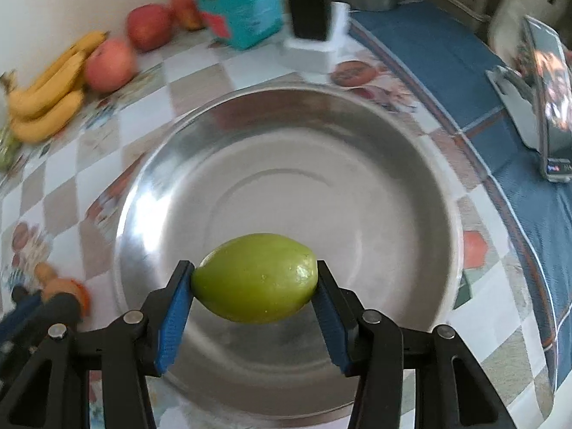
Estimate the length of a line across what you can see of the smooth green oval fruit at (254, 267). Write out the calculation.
Real span ≈ 3.6 cm
Edges: (254, 233), (254, 323)
Apparent span = 323 - 233 = 90 px
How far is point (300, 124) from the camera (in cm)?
20.2
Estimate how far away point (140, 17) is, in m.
0.279
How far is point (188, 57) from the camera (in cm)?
29.1
